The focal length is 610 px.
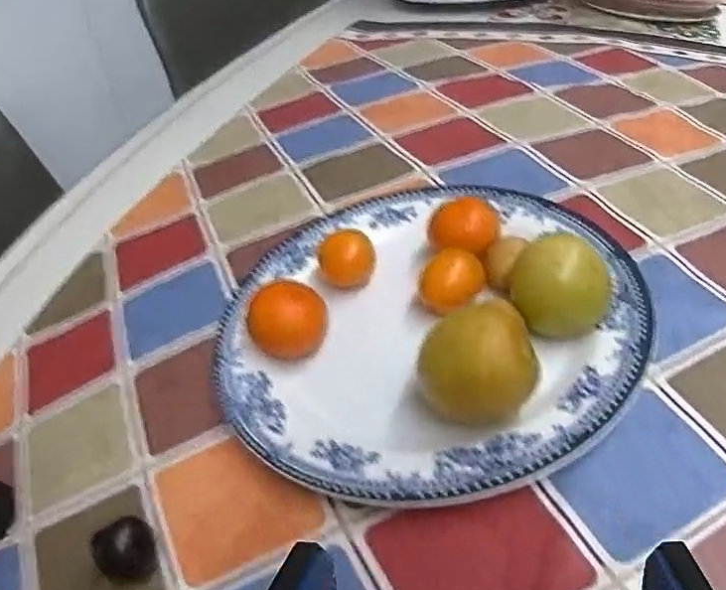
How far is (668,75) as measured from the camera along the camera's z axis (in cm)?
51.8

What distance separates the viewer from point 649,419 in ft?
0.78

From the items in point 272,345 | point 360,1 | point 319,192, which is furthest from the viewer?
point 360,1

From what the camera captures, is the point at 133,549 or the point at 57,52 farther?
the point at 57,52

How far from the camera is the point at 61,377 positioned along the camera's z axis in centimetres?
33.9

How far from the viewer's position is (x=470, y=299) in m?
0.30

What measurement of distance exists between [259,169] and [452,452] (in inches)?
12.38

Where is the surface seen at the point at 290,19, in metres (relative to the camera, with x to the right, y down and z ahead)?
(-0.142, -0.475, 0.981)

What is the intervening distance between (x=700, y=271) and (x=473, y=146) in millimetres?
200

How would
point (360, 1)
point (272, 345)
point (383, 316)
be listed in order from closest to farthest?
point (272, 345)
point (383, 316)
point (360, 1)

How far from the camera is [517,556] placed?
0.21 meters

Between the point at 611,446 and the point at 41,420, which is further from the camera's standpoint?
the point at 41,420

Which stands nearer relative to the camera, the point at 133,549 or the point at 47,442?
the point at 133,549

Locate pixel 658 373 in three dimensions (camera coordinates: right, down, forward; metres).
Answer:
(0.135, 0.034, 0.256)

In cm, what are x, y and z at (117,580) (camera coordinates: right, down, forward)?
(-11.3, 11.7, 23.1)

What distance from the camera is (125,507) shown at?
0.854ft

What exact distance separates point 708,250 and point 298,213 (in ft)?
0.86

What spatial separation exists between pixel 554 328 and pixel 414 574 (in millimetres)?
127

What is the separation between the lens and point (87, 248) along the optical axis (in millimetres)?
446

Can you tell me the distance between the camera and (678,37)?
0.61 meters

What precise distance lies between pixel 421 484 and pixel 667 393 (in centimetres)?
12.0

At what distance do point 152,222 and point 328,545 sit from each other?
311 millimetres

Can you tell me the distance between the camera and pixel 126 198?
495 mm
